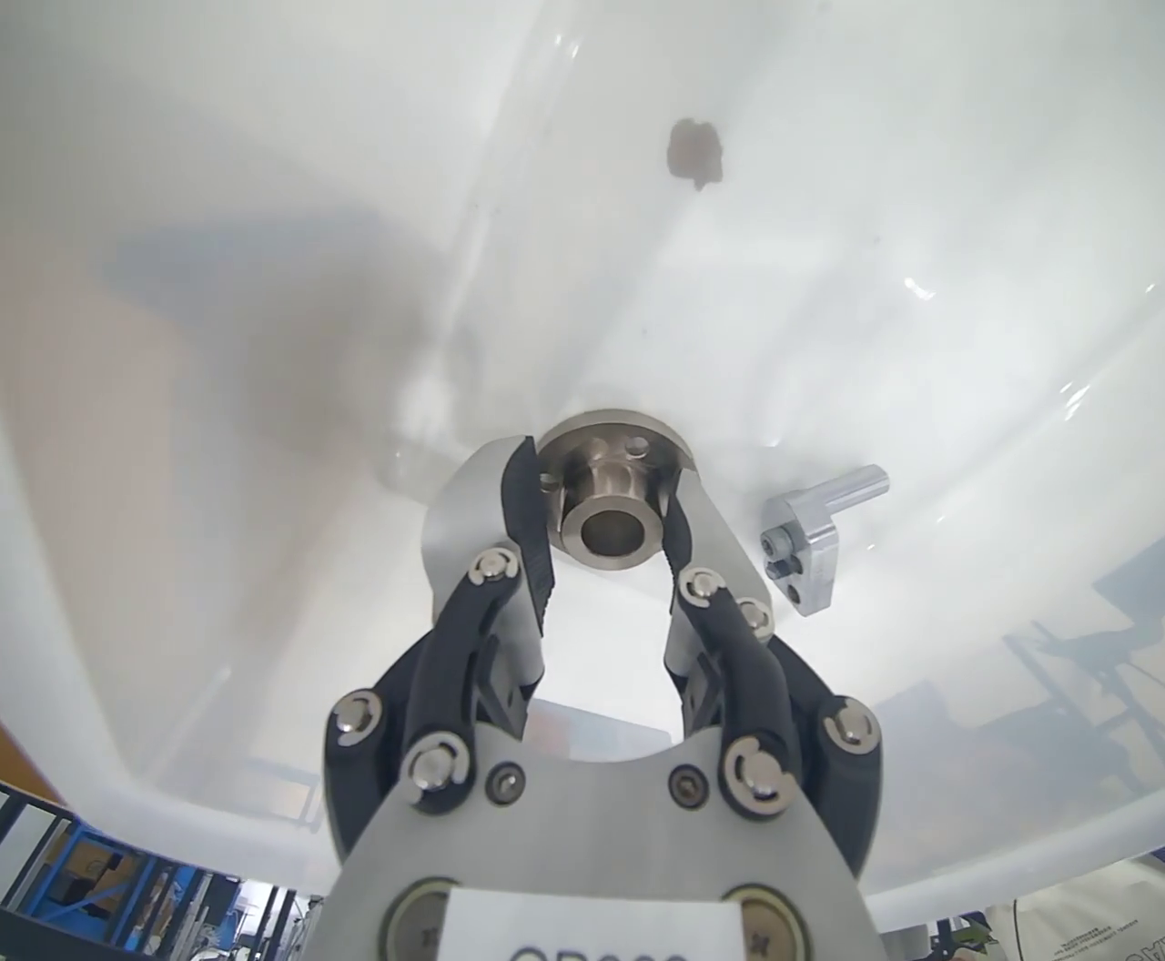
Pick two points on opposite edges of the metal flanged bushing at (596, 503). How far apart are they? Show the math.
Physical size: about 4.7 cm
Edge pixels: (574, 558), (633, 413)
Size in pixels = sqrt((633 - 574)^2 + (558 - 413)^2) = 157 px
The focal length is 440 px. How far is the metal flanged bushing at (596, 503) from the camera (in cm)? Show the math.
Depth = focal length * physical size / size in pixels = 440 * 4.7 / 157 = 13.2 cm
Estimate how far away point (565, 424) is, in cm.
12.7
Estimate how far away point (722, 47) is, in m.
0.077
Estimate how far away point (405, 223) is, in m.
0.096
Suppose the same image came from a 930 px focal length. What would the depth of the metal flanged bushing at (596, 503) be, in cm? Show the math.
Depth = focal length * physical size / size in pixels = 930 * 4.7 / 157 = 27.8 cm
